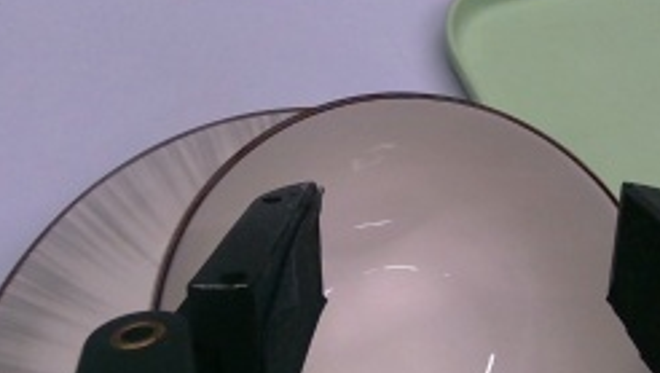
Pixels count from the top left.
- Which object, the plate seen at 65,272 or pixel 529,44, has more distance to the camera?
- Pixel 529,44
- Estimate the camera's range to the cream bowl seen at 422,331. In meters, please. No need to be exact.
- 0.19 m
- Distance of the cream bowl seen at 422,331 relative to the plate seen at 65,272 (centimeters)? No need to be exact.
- 11 cm
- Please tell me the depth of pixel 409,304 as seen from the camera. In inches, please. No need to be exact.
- 7 in
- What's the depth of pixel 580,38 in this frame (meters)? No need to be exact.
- 0.25 m
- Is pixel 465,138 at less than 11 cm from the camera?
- No
